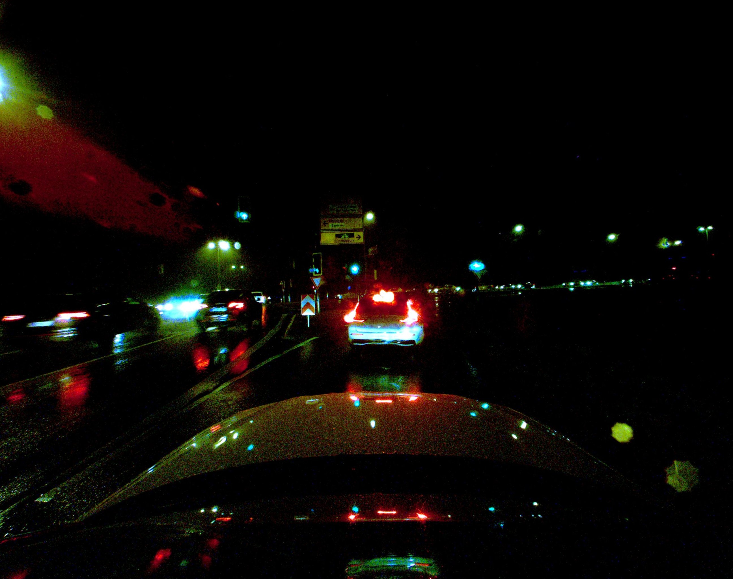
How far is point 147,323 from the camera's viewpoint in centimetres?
1023

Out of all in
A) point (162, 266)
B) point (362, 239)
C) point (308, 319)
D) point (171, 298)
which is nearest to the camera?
point (171, 298)

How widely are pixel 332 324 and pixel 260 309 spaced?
4749mm

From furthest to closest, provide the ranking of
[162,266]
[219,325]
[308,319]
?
[162,266] → [308,319] → [219,325]

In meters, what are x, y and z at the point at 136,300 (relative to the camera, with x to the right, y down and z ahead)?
(-7.46, 0.40, 8.70)

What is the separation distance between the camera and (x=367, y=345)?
237 inches

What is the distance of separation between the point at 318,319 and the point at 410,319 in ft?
23.3

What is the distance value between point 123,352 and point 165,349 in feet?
3.19

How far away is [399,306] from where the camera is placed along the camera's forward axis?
21.7 ft

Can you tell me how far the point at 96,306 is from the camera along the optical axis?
311 inches

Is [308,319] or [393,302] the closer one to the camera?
[393,302]

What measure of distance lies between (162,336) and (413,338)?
338 inches

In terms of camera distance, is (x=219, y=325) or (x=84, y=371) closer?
(x=84, y=371)

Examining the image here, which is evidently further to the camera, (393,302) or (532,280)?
(532,280)

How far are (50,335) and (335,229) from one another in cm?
1143

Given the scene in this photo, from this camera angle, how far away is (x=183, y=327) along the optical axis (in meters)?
9.11

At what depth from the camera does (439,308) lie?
17.9 meters

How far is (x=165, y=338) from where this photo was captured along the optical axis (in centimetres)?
905

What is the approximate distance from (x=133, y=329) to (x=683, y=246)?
42084mm

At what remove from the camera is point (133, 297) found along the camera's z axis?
8.70 metres

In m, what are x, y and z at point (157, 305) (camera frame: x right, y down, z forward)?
(-7.15, 0.59, 9.15)

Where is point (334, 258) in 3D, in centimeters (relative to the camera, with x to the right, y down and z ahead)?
(-825, -653, 6131)

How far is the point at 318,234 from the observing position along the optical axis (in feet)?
50.3
